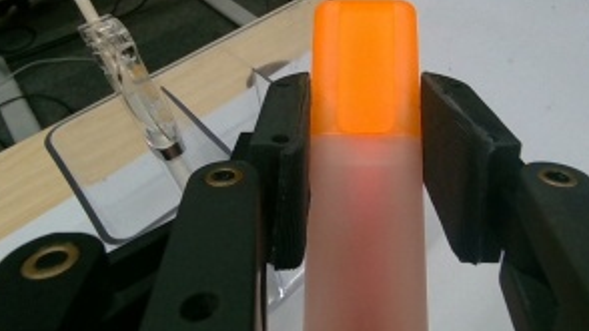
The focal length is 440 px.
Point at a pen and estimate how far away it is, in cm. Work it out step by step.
Position in the image: (105, 35)
Endpoints: (118, 93), (149, 74)
Apparent span = sqrt((149 - 118)^2 + (93 - 74)^2) = 36 px
Real span: about 1.2 cm
Depth = focal length * real span / apparent span = 440 * 1.2 / 36 = 14.7 cm
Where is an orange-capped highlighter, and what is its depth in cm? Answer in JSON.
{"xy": [365, 261], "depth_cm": 7.8}
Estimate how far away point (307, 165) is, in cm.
8.3
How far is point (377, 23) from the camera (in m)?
0.093
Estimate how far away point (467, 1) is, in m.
0.392
